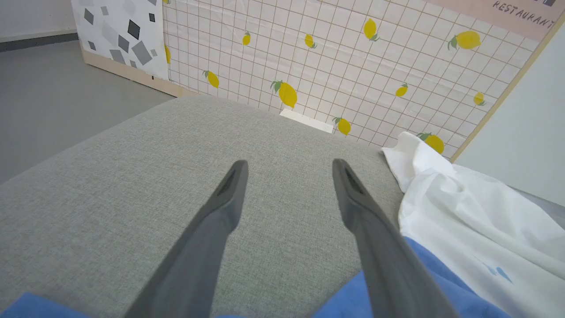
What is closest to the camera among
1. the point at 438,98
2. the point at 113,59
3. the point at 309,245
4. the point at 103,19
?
the point at 309,245

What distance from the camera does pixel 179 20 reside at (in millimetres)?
861

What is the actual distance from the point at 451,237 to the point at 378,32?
0.665 metres

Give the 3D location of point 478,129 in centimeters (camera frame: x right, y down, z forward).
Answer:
(69.1, -7.4, 73.3)

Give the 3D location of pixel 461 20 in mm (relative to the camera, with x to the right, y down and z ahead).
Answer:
(527, -378, 604)

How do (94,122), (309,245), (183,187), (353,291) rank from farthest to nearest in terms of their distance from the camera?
(94,122), (183,187), (309,245), (353,291)

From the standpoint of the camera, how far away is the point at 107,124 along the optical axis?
82.7cm

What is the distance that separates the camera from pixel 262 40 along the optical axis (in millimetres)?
805

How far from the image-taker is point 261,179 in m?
0.248

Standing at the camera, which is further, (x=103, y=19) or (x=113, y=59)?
(x=113, y=59)

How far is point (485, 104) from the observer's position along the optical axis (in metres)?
0.688

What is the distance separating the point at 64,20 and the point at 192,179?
6.130ft

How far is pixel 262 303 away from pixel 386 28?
79.6cm

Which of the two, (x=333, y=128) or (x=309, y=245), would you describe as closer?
(x=309, y=245)

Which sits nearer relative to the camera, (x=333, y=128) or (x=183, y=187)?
(x=183, y=187)

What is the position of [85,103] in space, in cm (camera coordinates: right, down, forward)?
(-83.9, -20.1, 90.2)

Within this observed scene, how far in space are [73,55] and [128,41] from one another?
22.76 inches

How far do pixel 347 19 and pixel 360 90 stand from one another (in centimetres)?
23.7

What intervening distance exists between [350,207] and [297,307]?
0.104 m

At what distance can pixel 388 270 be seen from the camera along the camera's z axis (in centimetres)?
6.5

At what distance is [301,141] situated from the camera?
333mm

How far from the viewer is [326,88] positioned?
827 mm

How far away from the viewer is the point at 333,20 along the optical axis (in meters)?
0.703
